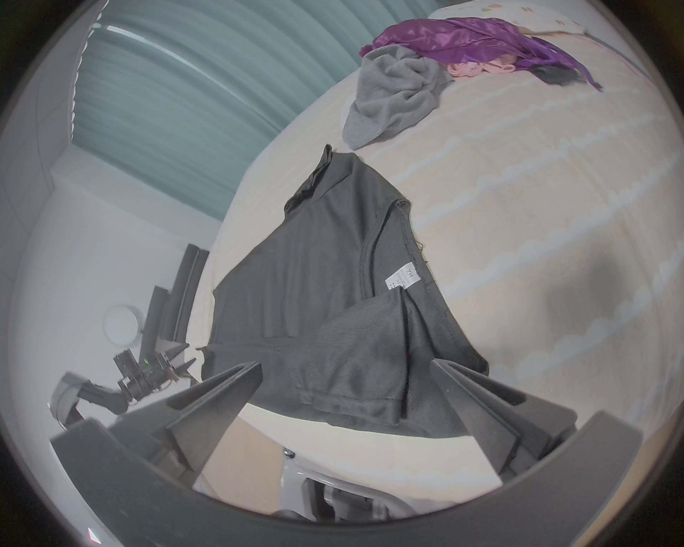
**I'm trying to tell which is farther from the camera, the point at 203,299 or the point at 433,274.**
The point at 203,299

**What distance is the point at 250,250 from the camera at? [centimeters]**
44.0 centimeters

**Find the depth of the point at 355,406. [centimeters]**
14.4 centimeters

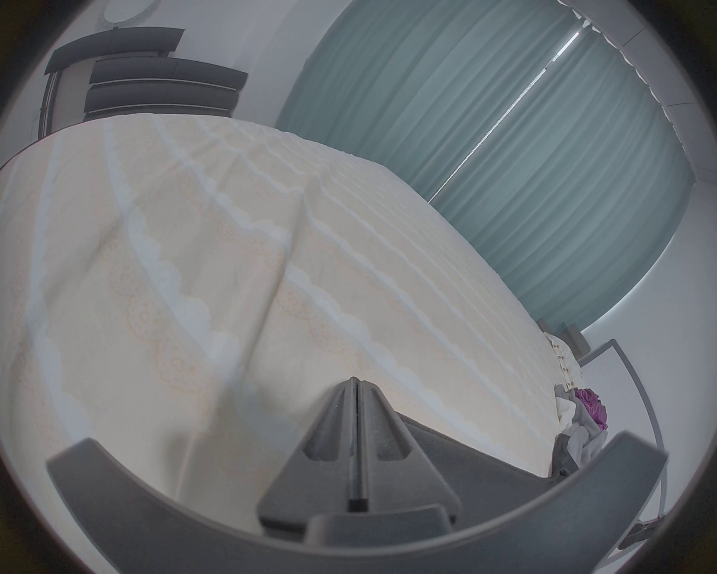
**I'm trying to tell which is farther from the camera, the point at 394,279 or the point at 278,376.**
The point at 394,279

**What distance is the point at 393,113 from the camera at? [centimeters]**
108.0 centimeters

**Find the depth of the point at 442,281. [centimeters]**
28.7 centimeters

